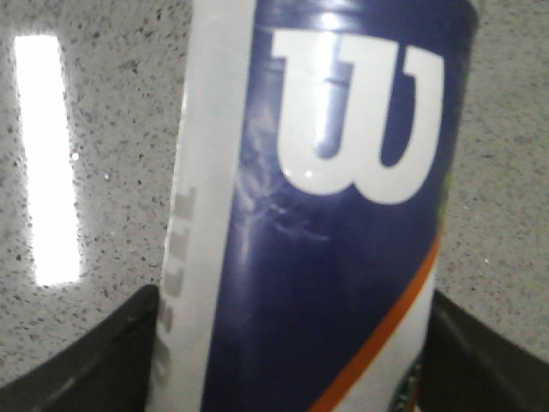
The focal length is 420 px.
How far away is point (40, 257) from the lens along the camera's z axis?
18.7cm

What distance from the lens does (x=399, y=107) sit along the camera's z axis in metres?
0.080

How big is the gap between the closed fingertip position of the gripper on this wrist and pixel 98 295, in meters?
0.113

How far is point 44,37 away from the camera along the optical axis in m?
0.191

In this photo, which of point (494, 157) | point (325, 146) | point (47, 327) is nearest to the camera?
point (325, 146)

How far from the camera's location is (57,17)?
0.194 m

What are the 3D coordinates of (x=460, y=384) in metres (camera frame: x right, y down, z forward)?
(0.034, 0.035, 0.080)

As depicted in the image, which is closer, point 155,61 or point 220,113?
point 220,113

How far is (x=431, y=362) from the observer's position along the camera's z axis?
91mm

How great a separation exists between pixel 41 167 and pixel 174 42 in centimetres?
8.5

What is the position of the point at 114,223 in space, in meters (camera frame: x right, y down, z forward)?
(-0.076, 0.012, 0.196)

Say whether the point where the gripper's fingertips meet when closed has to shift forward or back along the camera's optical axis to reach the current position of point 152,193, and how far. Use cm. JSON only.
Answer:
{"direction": "forward", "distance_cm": 8.4}

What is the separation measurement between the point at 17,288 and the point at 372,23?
7.23 inches

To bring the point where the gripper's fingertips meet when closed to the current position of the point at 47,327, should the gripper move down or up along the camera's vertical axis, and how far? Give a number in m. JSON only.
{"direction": "down", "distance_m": 0.026}

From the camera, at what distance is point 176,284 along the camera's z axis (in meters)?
0.087

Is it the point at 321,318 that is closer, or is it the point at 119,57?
the point at 321,318

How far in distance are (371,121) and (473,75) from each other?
21.0 cm

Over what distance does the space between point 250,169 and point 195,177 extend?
0.042 feet

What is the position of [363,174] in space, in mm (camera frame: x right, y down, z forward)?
(16, -4, 79)

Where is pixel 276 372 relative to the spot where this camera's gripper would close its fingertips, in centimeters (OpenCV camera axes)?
(-0.1, 0.2, -3.7)

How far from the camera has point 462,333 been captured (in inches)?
3.30

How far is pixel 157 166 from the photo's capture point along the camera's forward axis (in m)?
0.202

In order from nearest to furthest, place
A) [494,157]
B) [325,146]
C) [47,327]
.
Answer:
[325,146] → [47,327] → [494,157]

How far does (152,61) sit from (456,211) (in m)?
0.187

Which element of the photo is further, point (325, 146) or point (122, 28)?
point (122, 28)

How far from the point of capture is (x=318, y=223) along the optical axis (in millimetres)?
79

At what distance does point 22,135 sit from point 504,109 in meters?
0.263
